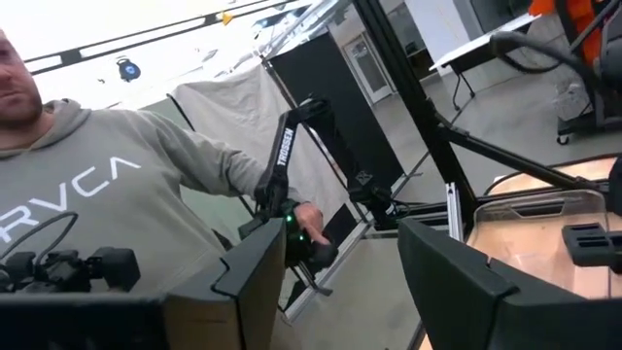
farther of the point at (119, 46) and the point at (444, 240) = point at (119, 46)
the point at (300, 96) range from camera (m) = 2.73
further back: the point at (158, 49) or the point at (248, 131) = point at (158, 49)
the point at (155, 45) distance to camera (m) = 2.74
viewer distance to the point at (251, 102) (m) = 2.48
